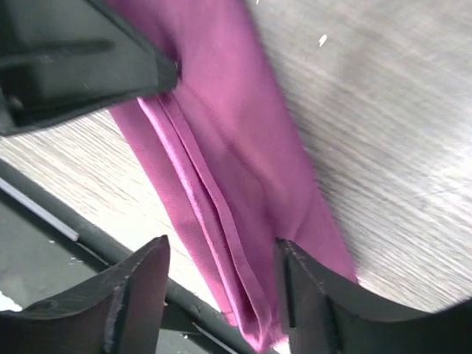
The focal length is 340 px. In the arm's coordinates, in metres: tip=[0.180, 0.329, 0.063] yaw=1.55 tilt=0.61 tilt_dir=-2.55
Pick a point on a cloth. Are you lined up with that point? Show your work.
Cloth: at (215, 143)
Where the gripper would land if lowered straight down: (242, 223)
Gap right in the picture: about -0.020 m
Gap up in the picture: about 0.037 m
Picture right, in the arm's axes = (cos(yaw), sin(yaw)) = (cos(1.55), sin(1.55)) = (0.021, 1.000)
Picture up, in the arm's axes = (-sin(yaw), cos(yaw)) = (-1.000, 0.021)
Move = gap right * picture right + gap up * picture up = -0.020 * (0.021, 1.000) + 0.037 * (-1.000, 0.021) = (-0.037, -0.019) m
Target = tip + move = (0.180, 0.329) + (-0.037, -0.019) = (0.143, 0.310) m
Distance to move = sqrt((-0.037)^2 + (-0.019)^2) = 0.042 m
Lined up (within 0.02 m)? 0.042 >= 0.02, so no
